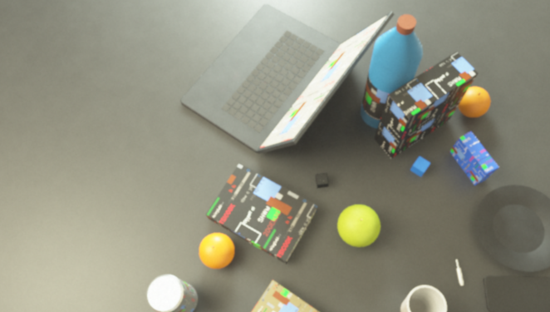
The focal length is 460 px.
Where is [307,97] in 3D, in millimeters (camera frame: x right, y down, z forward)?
(70, -124, 981)

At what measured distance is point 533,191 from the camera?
0.941 meters

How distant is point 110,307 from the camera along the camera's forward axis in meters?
0.923

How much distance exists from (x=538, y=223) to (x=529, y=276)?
0.113 meters

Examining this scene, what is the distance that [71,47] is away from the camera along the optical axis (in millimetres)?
1182

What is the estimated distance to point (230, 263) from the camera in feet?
3.089

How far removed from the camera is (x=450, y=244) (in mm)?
927

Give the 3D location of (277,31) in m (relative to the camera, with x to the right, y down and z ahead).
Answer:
(0.007, -0.308, 1.145)

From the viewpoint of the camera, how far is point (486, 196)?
3.093 feet

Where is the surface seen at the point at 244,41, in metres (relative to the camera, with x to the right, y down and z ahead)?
(-0.074, -0.282, 1.140)

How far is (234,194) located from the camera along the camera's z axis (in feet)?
3.155

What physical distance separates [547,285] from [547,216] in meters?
0.138

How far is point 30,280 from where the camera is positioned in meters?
0.955

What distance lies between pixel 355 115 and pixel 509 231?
15.85 inches

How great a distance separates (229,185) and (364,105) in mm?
338

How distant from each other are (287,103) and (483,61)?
47.6 cm

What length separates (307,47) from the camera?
111.9 cm
